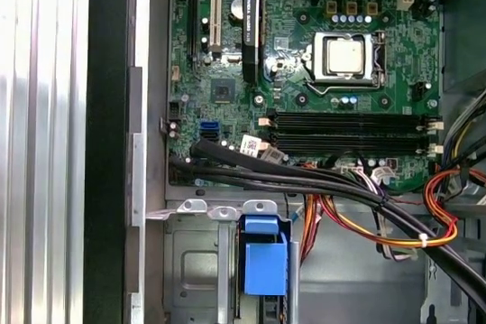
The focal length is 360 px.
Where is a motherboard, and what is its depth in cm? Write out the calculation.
Position in the image: (294, 71)
Opposite edges: (169, 72), (438, 84)
Size in the image = sqrt((438 - 169)^2 + (84 - 72)^2) = 269 px
Real size ≈ 24.4 cm
Depth = focal length * real size / size in the image = 360 * 24.4 / 269 = 32.7 cm
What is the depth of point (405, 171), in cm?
32.0
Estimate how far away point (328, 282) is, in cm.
33.4
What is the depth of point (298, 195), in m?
0.273
